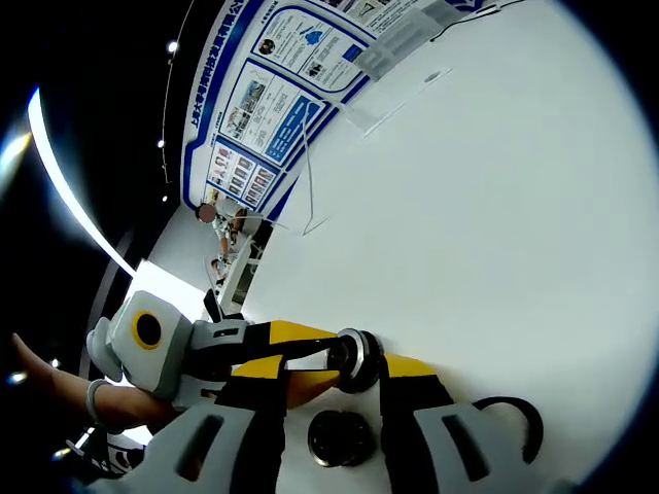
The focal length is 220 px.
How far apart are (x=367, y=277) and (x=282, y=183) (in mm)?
3071

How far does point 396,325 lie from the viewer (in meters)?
0.132

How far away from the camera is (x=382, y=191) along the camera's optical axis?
23.2 cm

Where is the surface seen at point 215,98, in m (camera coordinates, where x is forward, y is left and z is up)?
(1.828, 1.412, 1.879)

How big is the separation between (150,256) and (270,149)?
355.2 centimetres

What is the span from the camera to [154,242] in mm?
3588

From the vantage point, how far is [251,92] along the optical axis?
1.759m

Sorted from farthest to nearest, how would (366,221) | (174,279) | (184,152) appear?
(174,279) > (184,152) > (366,221)

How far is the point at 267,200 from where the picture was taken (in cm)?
332.5

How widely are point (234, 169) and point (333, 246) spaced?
3243 millimetres

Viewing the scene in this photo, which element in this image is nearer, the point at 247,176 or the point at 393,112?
the point at 393,112

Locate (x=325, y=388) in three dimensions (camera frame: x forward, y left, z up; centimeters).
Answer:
(11.6, 0.5, -8.2)

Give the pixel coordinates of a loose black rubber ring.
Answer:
(507, 402)

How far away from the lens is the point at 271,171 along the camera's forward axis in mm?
2790

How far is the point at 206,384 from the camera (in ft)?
0.387

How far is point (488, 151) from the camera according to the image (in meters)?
0.121

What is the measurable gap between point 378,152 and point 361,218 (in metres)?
0.130

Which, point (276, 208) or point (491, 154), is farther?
point (276, 208)
